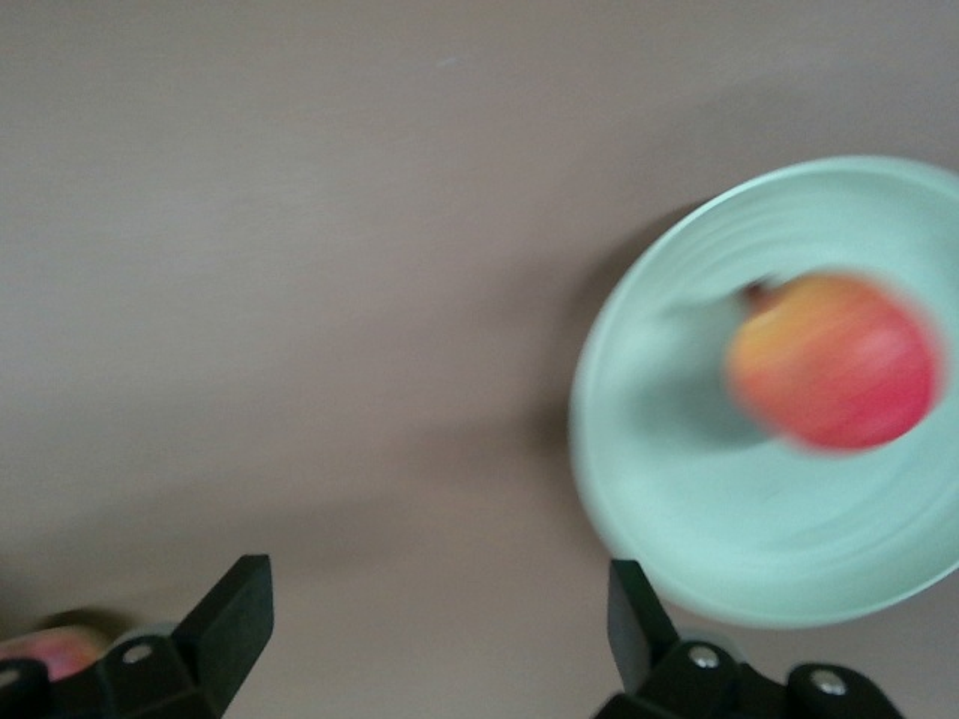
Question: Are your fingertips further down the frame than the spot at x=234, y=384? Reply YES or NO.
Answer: YES

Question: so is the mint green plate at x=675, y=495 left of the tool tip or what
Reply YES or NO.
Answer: NO

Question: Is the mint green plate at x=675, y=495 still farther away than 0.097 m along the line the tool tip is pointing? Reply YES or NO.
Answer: YES

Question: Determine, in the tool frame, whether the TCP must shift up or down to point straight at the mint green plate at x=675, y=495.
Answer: down

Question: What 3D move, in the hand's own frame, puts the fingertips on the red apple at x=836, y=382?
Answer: right by 0.151 m, then up by 0.044 m, then forward by 0.068 m

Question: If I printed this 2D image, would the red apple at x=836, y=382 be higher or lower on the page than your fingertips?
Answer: higher

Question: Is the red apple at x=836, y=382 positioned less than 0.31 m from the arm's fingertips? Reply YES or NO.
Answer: YES

